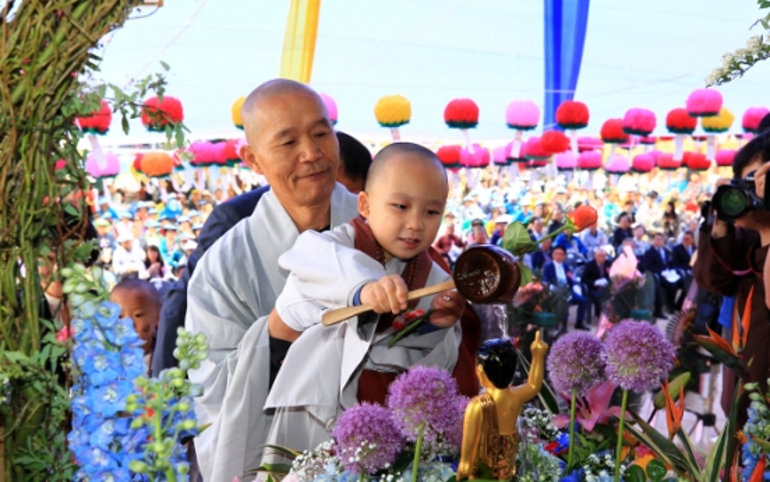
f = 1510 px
(1) I'd like to know the width of the white robe on child @ (339, 344). [m]
Solution: 0.39
(2) Let me know the length of the ladle handle @ (366, 308). [m]
Solution: 0.20
(3) Estimate the real-world distance between the white robe on child @ (339, 344) and the small golden statue @ (498, 408). [m]
Solution: 0.62
(4) which one is more distant the ladle handle @ (366, 308) or the white robe on child @ (339, 344)
Solution: white robe on child
